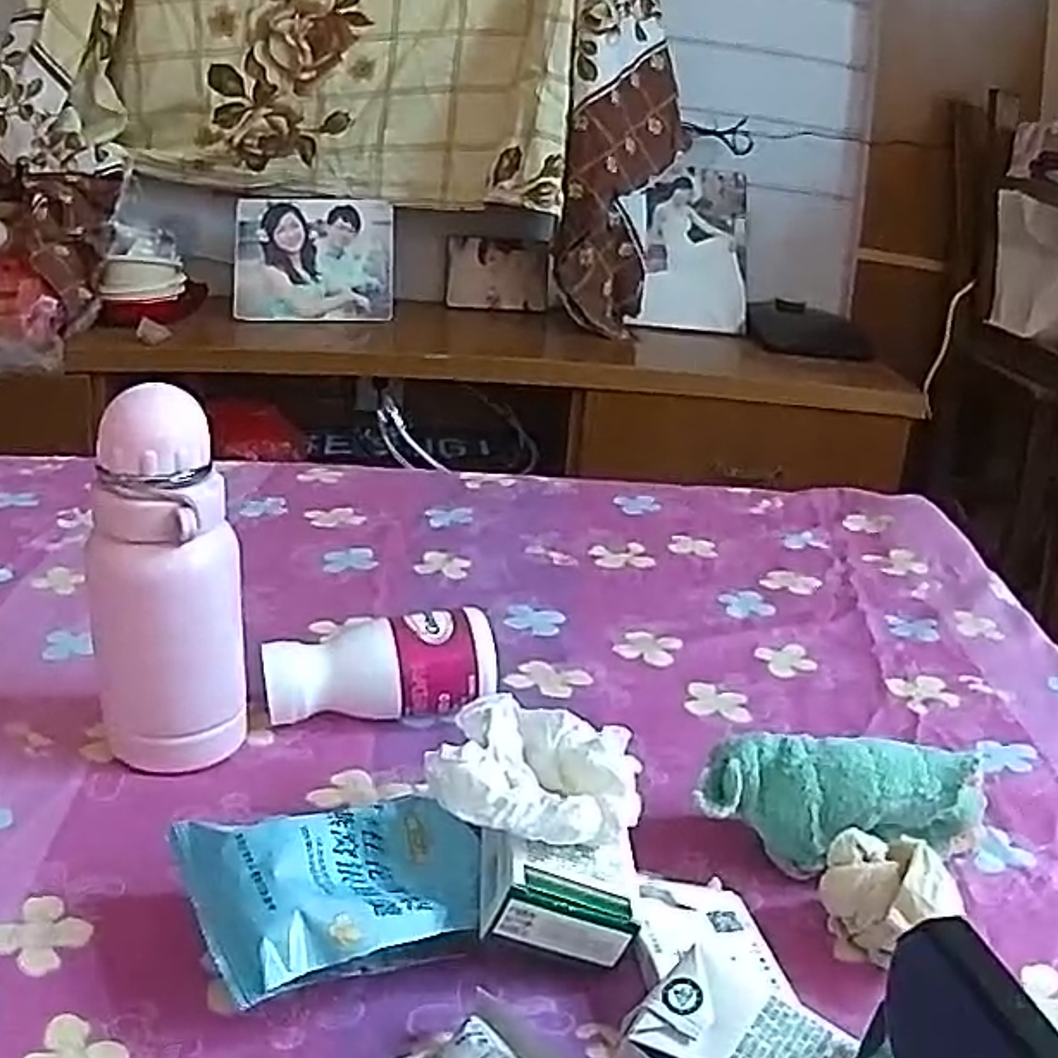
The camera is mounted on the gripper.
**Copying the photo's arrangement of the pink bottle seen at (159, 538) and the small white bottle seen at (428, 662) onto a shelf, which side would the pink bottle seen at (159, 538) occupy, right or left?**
Left.

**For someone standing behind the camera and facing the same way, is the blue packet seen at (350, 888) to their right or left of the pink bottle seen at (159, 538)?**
Right.

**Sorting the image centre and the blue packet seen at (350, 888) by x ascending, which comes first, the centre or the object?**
The object.

